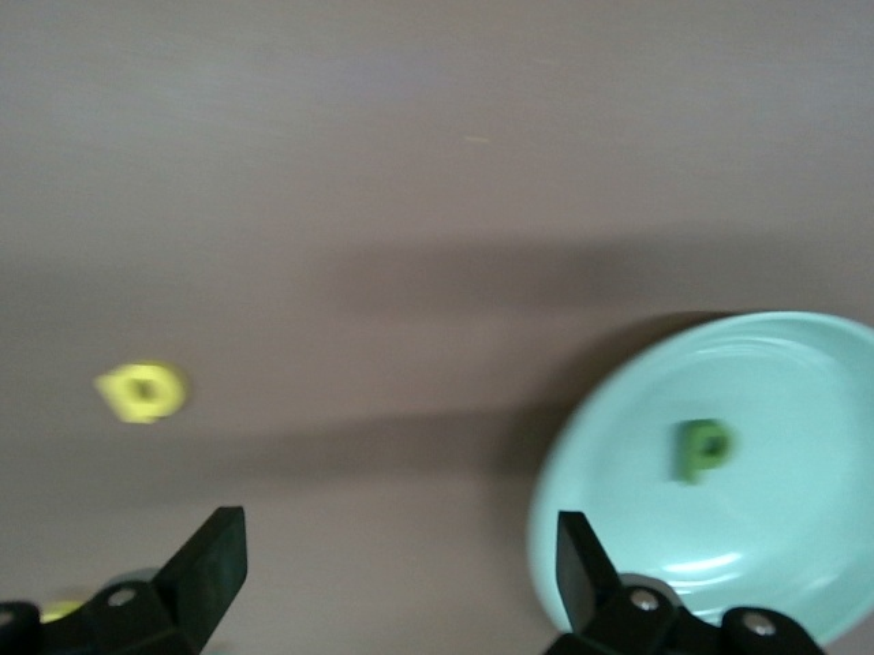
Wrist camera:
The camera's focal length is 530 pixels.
How much farther forward along the approach axis is the blue plate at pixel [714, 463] than the fingertips? In m, please. Roughly is fine.
Approximately 0.09 metres

quick check: the blue plate left or right of the tool tip
Right

